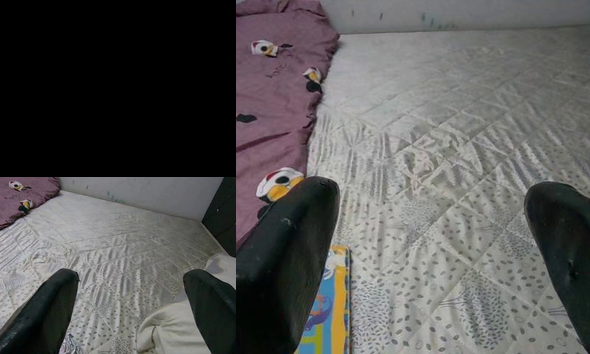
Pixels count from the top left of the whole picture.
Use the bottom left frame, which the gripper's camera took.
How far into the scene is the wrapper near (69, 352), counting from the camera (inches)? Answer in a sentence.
The wrapper near (69, 352) lies at roughly 14.3 in from the camera.
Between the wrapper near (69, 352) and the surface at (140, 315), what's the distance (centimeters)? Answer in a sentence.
In the real scene, the wrapper near (69, 352) and the surface at (140, 315) are separated by 23.8 cm, point to point.
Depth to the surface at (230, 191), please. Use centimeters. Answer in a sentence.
The camera sees the surface at (230, 191) at a depth of 108.8 cm.
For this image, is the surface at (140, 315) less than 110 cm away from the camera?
yes
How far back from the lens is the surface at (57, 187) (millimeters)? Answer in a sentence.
Relative to the camera, the surface at (57, 187) sits at a depth of 1286 mm.
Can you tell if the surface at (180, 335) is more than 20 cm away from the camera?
yes
